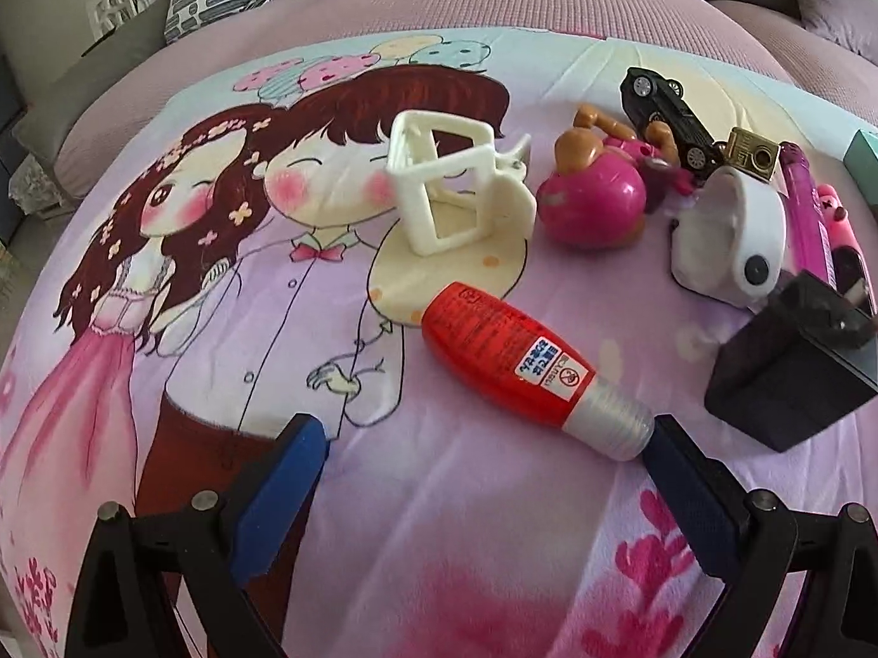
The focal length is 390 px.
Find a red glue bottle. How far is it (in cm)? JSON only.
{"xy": [498, 348], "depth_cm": 10.9}
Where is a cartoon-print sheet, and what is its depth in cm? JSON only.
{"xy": [237, 280], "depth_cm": 14.9}
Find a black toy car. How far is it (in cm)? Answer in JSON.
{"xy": [649, 97], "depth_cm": 15.4}
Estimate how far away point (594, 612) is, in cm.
8.2
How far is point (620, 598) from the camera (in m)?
0.083
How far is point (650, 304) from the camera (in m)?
0.133
